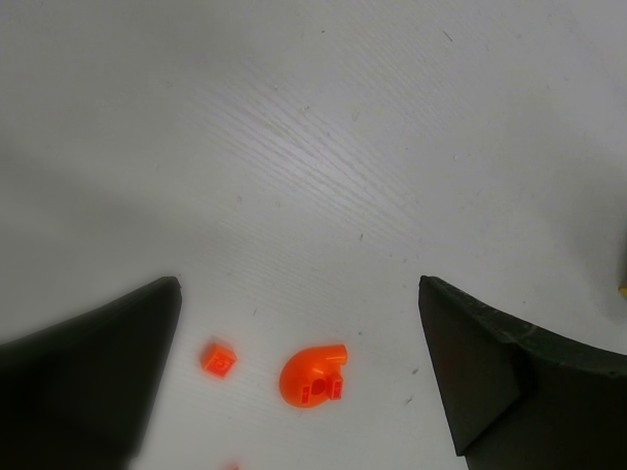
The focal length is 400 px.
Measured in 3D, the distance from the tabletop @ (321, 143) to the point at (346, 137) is 18 mm.
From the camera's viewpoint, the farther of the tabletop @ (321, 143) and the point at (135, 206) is the tabletop @ (321, 143).
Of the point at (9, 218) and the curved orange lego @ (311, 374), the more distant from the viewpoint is the curved orange lego @ (311, 374).
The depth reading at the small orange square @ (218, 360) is 245 mm.
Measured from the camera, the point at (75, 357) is 86 mm away.
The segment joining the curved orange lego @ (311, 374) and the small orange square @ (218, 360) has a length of 66 mm.
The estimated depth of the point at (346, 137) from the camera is 257 mm.
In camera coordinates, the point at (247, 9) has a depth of 217 mm.
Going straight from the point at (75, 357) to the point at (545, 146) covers 362 mm.
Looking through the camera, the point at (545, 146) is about 333 mm away.
